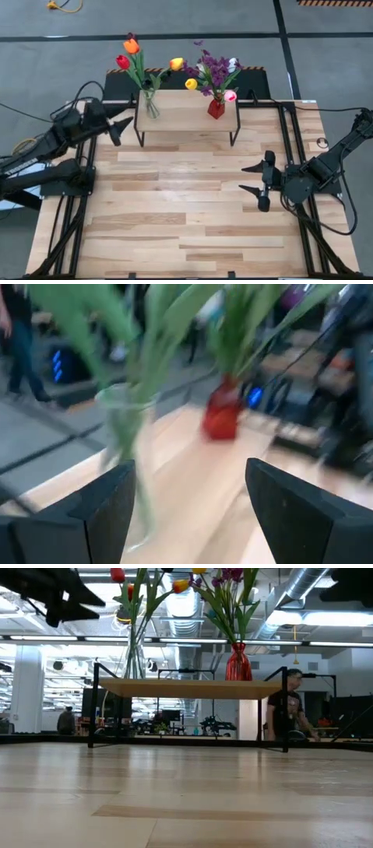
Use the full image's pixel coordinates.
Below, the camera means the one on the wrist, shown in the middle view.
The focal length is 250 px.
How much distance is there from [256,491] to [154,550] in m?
0.171

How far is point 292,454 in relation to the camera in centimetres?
71.3

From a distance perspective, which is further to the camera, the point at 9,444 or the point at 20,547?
the point at 9,444

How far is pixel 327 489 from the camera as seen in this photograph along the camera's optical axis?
0.595 meters

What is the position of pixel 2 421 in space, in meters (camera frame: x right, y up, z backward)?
(-1.685, 0.018, -2.173)

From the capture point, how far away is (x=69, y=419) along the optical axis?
240.7 centimetres

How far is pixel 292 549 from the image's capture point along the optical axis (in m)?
0.076

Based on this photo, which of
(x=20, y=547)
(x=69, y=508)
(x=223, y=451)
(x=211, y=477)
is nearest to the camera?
(x=20, y=547)

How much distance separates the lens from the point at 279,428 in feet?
2.702

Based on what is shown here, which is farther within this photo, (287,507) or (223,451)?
(223,451)

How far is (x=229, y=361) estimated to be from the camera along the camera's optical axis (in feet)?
1.290

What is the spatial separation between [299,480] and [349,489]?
63.7 centimetres

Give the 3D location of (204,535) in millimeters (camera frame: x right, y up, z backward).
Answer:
(18, -112, -254)

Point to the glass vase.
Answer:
[126, 440]

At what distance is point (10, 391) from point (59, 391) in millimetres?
525

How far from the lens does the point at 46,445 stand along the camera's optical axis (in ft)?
6.500

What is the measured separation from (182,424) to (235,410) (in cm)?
10.1

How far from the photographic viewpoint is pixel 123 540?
0.281 feet
